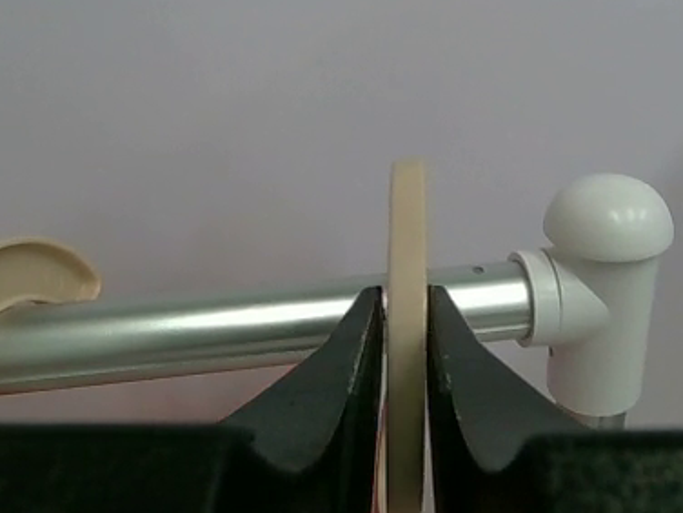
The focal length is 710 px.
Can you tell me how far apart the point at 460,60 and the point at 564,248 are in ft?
0.782

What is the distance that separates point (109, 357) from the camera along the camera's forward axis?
169 mm

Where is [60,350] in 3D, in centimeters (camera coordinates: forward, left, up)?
(16.8, 6.3, -2.1)

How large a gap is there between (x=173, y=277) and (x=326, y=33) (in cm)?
16.0

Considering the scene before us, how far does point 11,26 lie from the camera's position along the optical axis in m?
0.343

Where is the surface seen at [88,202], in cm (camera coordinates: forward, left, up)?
(38.6, 13.3, 2.9)

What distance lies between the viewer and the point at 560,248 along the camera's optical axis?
0.172 m

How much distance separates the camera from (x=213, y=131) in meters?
0.380

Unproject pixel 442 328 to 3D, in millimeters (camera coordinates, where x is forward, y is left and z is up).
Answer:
(117, -17, -12)

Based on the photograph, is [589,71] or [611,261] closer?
[611,261]

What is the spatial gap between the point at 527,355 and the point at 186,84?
0.911 ft

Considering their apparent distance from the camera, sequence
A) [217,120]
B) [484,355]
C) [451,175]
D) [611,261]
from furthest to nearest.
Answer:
1. [451,175]
2. [217,120]
3. [611,261]
4. [484,355]

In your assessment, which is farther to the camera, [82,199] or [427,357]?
[82,199]

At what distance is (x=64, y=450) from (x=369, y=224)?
1.262 ft

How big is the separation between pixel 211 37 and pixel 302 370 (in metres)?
0.294

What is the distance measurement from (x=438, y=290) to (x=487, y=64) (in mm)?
278

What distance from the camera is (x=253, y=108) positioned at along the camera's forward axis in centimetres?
37.7

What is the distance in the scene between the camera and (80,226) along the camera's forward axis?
39.1 cm

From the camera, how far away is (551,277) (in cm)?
17.2

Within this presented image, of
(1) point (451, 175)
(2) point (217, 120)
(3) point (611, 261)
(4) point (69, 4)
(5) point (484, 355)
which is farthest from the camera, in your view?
(1) point (451, 175)

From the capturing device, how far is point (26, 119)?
36.2 cm

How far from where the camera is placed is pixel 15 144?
0.367 m
